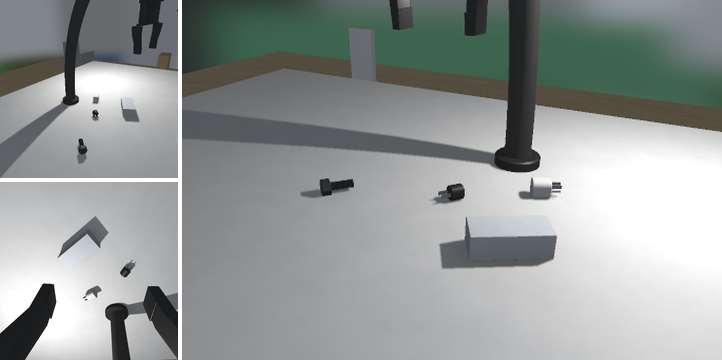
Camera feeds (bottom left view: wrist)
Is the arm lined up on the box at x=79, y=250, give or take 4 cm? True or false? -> False.
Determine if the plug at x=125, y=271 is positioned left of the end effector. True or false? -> False.
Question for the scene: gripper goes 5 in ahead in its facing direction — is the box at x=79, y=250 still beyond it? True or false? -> True.
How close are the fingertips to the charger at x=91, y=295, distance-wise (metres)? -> 0.372 m.
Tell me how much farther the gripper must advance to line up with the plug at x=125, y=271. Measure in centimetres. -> 27.5 cm.
